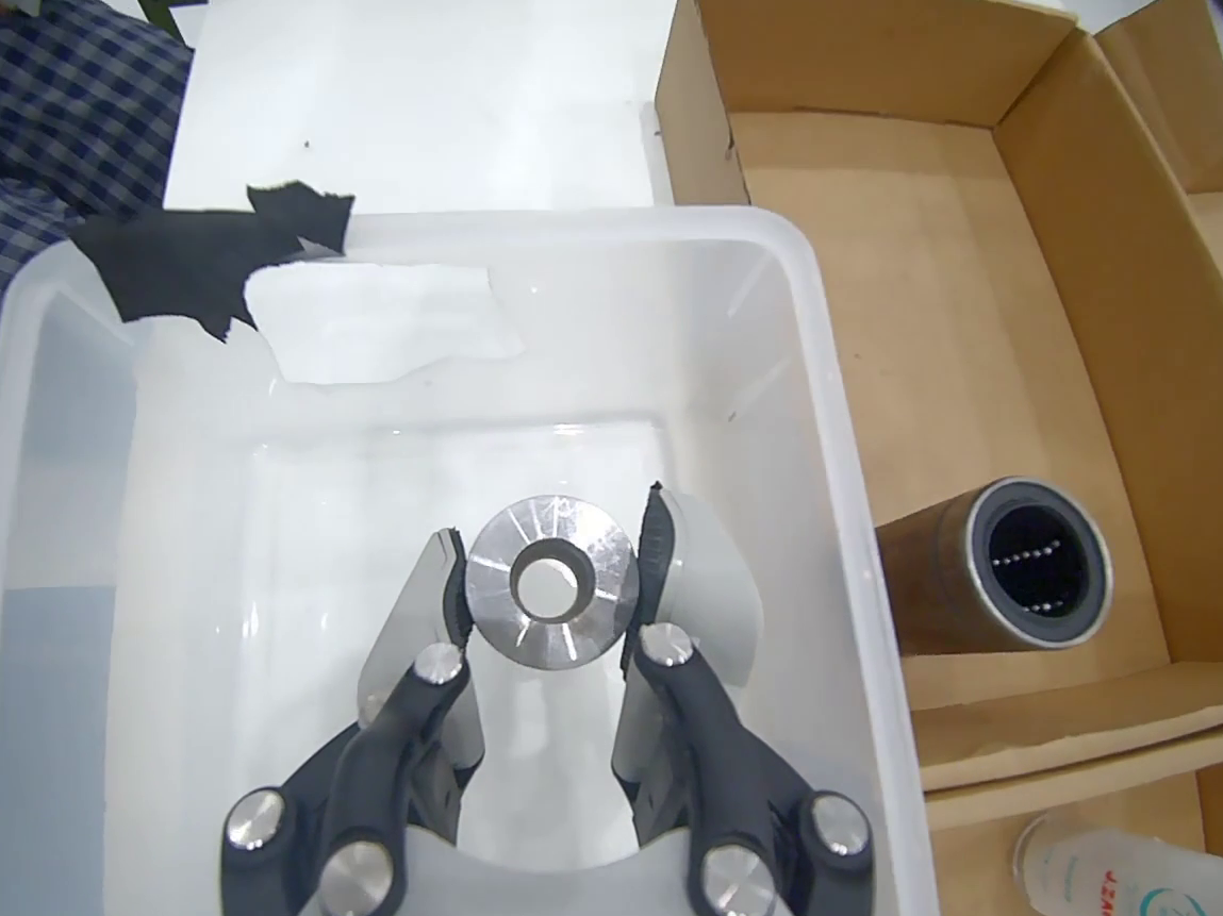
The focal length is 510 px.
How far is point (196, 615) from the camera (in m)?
0.19
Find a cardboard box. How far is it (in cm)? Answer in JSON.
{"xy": [1029, 219], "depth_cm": 25.3}
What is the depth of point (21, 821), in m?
0.10
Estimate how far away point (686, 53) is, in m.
0.20
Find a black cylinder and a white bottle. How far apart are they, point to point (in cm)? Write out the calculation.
Black cylinder: pixel (949, 582), depth ≈ 14.2 cm
White bottle: pixel (1077, 879), depth ≈ 15.8 cm
Offset across the image ≈ 12.7 cm
Depth offset = 15.8 - 14.2 = 1.6 cm
Total distance = √(offset across the image² + depth offset²) = √(12.7² + 1.6²) = 12.8 cm
